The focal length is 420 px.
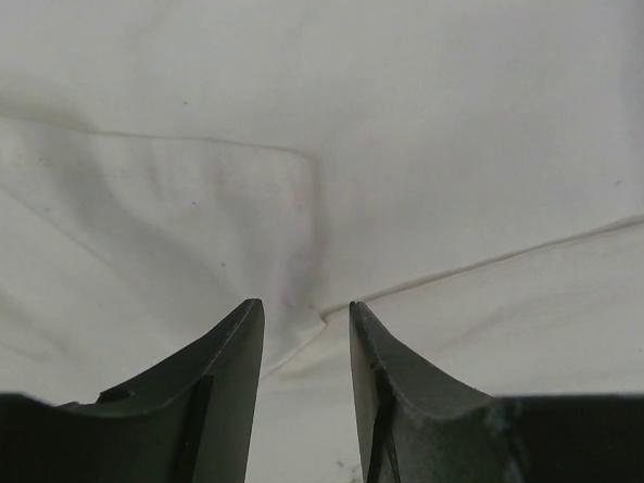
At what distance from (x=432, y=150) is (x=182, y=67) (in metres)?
0.11

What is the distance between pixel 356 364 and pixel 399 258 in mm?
94

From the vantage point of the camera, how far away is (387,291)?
20.6 centimetres

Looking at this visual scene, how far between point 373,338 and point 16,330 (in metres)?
0.20

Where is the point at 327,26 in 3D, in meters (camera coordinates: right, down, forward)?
(0.002, -0.087, 0.169)

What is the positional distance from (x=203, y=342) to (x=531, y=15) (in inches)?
6.84

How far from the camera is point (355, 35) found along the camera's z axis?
17.0 cm

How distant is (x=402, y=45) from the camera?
6.73 inches

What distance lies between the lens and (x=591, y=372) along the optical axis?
0.22 m

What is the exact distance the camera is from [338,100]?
0.18 m

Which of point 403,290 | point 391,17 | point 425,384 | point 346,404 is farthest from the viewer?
point 346,404

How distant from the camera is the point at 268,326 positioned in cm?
21.3

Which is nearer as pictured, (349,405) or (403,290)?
(403,290)

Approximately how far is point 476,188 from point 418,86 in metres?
0.05

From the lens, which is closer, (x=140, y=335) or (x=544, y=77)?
(x=544, y=77)

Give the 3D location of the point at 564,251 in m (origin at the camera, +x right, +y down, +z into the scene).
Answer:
(0.115, 0.005, 0.198)

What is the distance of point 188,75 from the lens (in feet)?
0.58

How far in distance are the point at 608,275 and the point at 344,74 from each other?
158mm

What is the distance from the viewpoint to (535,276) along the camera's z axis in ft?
0.66

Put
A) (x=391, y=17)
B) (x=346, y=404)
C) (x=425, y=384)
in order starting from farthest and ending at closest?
(x=346, y=404), (x=391, y=17), (x=425, y=384)

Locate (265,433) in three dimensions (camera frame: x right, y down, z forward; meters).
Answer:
(-0.031, 0.106, 0.234)

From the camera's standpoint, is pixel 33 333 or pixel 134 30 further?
pixel 33 333

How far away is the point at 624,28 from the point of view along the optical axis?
16.7 centimetres
